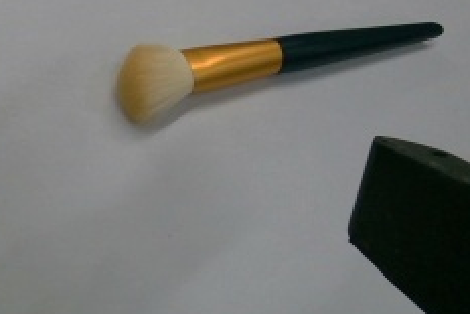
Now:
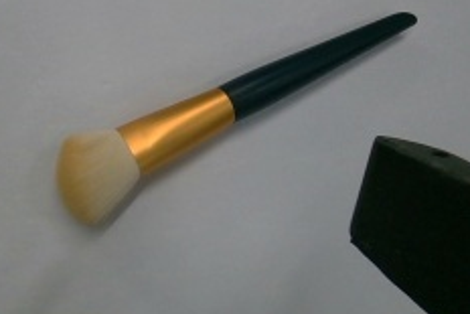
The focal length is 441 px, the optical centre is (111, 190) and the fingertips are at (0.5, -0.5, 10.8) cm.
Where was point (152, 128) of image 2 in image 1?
[210, 55]
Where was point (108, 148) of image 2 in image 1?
[172, 55]
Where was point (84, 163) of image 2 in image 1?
[150, 58]
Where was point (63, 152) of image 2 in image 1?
[131, 53]
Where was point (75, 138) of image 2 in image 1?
[144, 43]
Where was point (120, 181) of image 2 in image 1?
[176, 84]
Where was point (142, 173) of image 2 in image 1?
[195, 87]
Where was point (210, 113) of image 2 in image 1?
[261, 55]
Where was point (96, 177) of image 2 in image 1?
[157, 70]
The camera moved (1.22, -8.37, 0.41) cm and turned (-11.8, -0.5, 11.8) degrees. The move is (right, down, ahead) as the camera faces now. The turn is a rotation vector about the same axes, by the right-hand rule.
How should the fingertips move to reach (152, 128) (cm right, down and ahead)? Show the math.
Same point in image 1: (210, 55)
Lens distortion: small
With the camera's turn undone = (210, 55) rotated by (11.8, 0.5, -11.8) degrees = (181, -73)
Parallax in y = -73 - 128 = -201 px
Pixels from centre = -73 - 190 = -263 px
Depth = (focal length * move down - pixels from centre * move ahead) / parallax = (441 * (-8.37) - (-263) * 0.41) / (-201) = (-3691.17 - (-107.83)) / (-201) = -3583.34 / (-201) = 17.8 cm
Right of the camera = (x - centre x) * depth / focal length = (152 - 111) * 17.8 / 441 = 1.7 cm
Down from the camera = (y - centre y) * depth / focal length = (128 - 190) * 17.8 / 441 = -2.5 cm
From the fingertips = (right, down, depth) - fingertips = (1.7, -2.5, 17.8) - (0.5, -0.5, 10.8) = (1.2, -2.0, 7.0) cm
Between the fingers? no
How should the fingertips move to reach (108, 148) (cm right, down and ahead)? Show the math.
Same point in image 1: (172, 55)
Lens distortion: small
With the camera's turn undone = (172, 55) rotated by (11.8, 0.5, -11.8) degrees = (140, -64)
Parallax in y = -64 - 148 = -212 px
Pixels from centre = -64 - 190 = -254 px
Depth = (focal length * move down - pixels from centre * move ahead) / parallax = (441 * (-8.37) - (-254) * 0.41) / (-212) = (-3691.17 - (-104.14)) / (-212) = -3587.03 / (-212) = 16.9 cm
Right of the camera = (x - centre x) * depth / focal length = (108 - 111) * 16.9 / 441 = -0.1 cm
Down from the camera = (y - centre y) * depth / focal length = (148 - 190) * 16.9 / 441 = -1.6 cm
From the fingertips = (right, down, depth) - fingertips = (-0.1, -1.6, 16.9) - (0.5, -0.5, 10.8) = (-0.6, -1.1, 6.1) cm
Between the fingers? no
